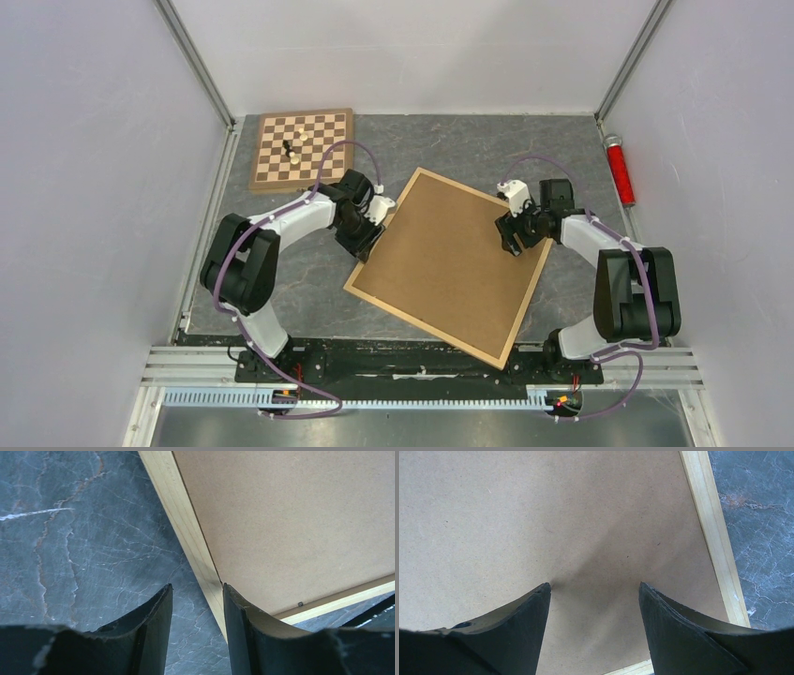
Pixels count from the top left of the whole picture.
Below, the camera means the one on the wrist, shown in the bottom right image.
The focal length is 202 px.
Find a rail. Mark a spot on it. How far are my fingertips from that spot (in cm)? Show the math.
Where the fingertips would meet: pixel (593, 586), depth ≈ 14.9 cm
Rail: pixel (708, 521), depth ≈ 15.1 cm
Forward = object depth − fingertip depth = 15.1 − 14.9 = 0.2 cm
Right of the fingertips ≈ 8.7 cm
Down from the fingertips ≈ -4.9 cm
Straight-line distance = √(forward² + right² + down²) = √(0.2² + 8.7² + (-4.9)²) = 10.0 cm
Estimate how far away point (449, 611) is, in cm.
16.7
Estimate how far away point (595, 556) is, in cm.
15.9
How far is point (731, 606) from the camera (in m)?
0.168
